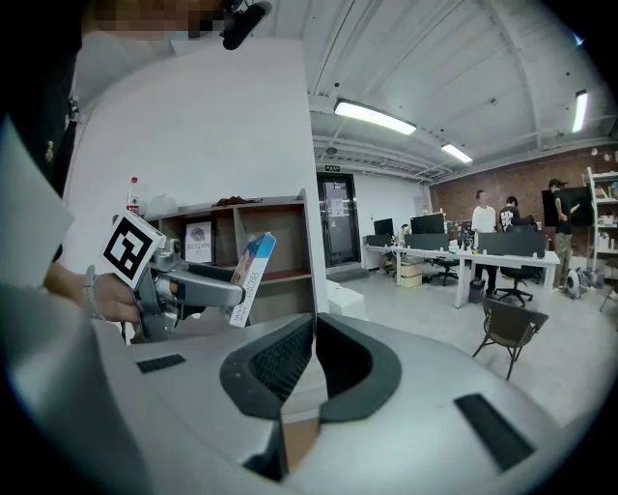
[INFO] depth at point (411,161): 114 inches.
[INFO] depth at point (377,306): 79 inches.
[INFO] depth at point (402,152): 104 inches.
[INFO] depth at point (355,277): 135 inches.
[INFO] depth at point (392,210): 155 inches.
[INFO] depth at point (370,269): 150 inches.
